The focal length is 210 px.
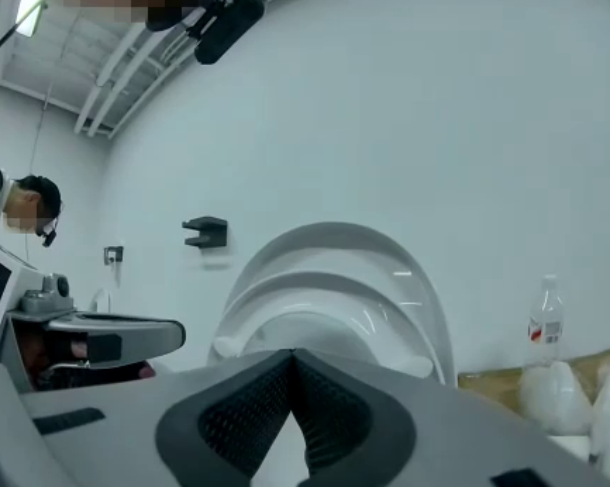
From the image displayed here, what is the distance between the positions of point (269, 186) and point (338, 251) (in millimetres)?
457

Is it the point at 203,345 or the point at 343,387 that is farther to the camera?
the point at 203,345

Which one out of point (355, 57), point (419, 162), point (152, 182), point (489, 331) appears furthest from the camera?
point (152, 182)

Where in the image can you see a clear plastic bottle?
(545, 311)

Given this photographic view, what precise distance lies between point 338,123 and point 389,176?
25.2 centimetres

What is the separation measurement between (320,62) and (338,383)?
3.263ft

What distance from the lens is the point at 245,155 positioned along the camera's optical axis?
783 millimetres

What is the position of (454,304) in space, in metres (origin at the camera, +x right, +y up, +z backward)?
(0.345, -0.139, -0.424)

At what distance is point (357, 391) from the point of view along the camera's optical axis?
0.211ft

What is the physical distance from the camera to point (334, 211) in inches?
23.28

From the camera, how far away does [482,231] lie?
419 millimetres

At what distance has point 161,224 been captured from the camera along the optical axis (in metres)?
1.004

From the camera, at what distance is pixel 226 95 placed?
0.923 m

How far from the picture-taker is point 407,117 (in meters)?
0.530

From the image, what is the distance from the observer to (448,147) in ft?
1.553

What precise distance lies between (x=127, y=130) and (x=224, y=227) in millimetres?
2087

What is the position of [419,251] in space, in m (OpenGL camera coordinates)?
(0.276, -0.018, -0.481)

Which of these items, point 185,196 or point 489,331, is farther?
point 185,196
